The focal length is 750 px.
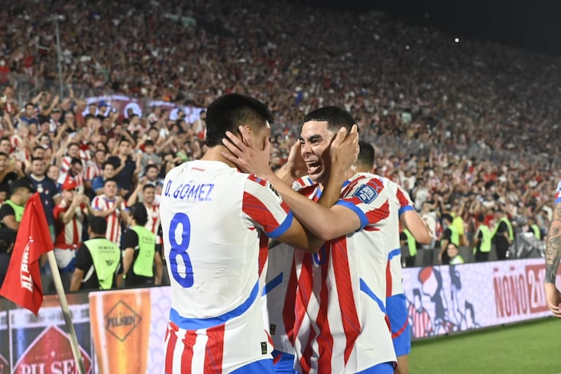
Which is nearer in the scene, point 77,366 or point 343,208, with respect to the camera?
point 343,208

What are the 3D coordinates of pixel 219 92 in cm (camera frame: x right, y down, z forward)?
(-181, -282, 2220)

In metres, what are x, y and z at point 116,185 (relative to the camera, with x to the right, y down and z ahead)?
(-2.27, -0.02, 10.33)

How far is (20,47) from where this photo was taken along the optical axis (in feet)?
59.7

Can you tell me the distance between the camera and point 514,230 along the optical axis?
18.2 metres

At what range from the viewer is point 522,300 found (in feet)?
42.5

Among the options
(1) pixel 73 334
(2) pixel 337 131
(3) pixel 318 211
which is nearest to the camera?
(3) pixel 318 211

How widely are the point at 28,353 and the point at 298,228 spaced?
13.3 ft

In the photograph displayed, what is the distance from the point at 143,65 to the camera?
861 inches

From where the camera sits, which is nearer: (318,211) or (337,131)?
(318,211)

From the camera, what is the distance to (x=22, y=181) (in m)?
8.41

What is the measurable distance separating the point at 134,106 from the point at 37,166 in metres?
5.58

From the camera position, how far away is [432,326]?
1101 cm

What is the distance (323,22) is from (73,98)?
24.3m

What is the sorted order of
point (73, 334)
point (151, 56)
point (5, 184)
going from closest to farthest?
point (73, 334) < point (5, 184) < point (151, 56)

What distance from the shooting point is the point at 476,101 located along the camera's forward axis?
3638 centimetres

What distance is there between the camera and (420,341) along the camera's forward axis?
1075 cm

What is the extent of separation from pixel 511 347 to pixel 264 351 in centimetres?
804

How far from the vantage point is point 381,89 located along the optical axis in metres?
31.9

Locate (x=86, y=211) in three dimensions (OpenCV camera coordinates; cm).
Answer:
(-250, 31, 961)

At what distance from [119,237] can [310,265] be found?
693 centimetres

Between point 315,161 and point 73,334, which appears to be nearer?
point 315,161

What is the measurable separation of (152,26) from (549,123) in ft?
72.4
